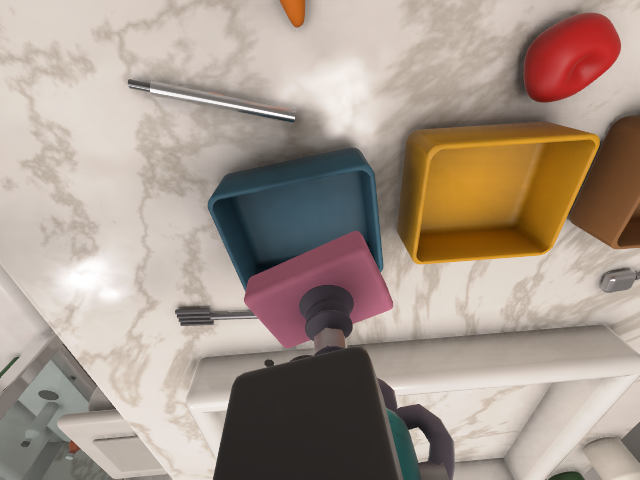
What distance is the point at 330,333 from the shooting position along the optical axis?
0.111 metres

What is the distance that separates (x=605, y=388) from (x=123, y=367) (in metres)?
0.609

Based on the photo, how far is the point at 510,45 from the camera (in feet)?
0.676

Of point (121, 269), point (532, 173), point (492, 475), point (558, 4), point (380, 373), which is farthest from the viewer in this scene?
point (492, 475)

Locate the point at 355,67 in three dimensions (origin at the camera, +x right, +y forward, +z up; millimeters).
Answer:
(25, 208, 124)

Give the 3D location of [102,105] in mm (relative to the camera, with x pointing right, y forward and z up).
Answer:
(-158, 211, 98)

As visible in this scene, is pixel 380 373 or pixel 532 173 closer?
pixel 532 173

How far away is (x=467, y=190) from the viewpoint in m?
0.260

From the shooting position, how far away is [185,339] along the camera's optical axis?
348mm

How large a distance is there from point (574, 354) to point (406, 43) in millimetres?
390

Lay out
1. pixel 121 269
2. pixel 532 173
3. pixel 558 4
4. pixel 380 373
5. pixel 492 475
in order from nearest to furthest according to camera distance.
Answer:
pixel 558 4, pixel 532 173, pixel 121 269, pixel 380 373, pixel 492 475

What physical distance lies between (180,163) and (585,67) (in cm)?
29.8

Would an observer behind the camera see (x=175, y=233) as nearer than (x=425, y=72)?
No

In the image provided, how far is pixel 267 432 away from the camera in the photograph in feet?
0.174

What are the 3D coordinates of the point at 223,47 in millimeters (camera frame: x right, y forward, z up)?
(-65, 197, 131)

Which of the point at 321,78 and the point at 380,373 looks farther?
the point at 380,373

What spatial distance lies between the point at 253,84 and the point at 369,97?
0.282ft

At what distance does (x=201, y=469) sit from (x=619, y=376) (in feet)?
2.158

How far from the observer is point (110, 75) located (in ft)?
0.661

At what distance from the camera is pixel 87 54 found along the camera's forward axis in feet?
0.638

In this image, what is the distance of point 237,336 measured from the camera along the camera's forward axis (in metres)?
0.350

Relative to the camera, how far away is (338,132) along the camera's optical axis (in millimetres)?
231

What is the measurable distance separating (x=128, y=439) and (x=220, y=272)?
1.293 meters
